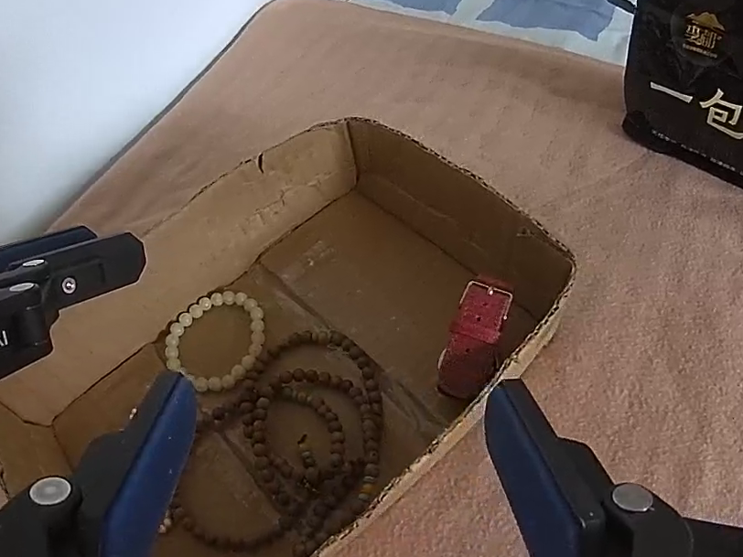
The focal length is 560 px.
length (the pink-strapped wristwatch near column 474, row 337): 0.052 m
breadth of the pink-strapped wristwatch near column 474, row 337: 0.024 m
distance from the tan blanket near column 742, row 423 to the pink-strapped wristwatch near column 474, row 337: 0.162 m
